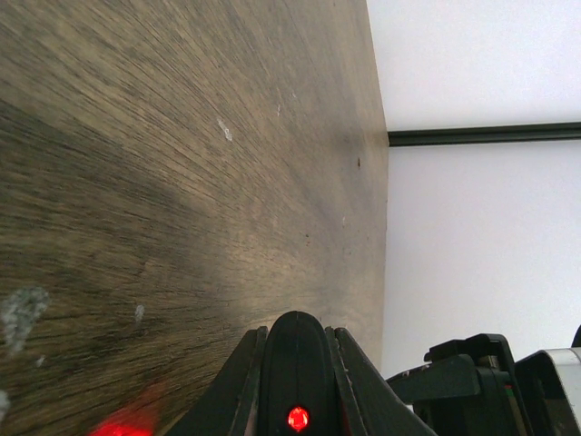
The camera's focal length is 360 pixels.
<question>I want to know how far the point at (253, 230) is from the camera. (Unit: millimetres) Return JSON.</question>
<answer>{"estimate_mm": 130}</answer>
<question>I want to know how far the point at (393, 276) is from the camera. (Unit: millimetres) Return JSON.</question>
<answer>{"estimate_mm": 791}</answer>
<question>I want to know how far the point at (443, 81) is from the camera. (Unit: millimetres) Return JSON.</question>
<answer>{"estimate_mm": 644}</answer>
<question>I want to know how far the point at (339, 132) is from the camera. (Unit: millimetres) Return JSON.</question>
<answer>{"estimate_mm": 285}</answer>
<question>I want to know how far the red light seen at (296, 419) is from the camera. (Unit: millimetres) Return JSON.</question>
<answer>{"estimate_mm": 65}</answer>
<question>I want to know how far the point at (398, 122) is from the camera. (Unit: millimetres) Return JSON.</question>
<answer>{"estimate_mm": 805}</answer>
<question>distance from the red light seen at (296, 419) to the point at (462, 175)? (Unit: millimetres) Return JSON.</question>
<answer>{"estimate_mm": 840}</answer>
